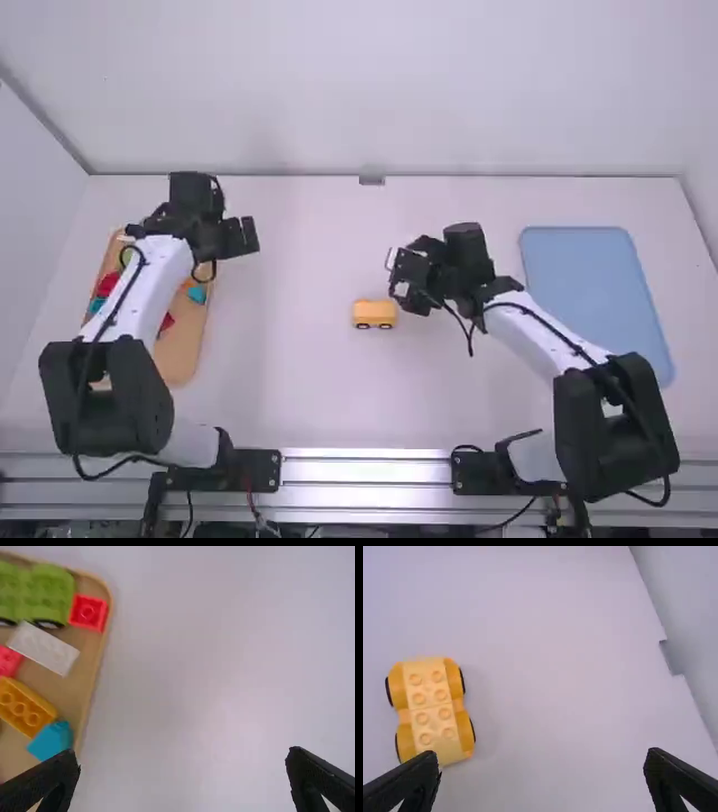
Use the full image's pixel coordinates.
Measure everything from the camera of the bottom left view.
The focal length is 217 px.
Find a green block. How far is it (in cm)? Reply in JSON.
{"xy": [48, 593], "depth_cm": 21.8}
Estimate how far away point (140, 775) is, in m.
0.247
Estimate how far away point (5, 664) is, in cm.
22.3
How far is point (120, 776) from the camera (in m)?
0.244
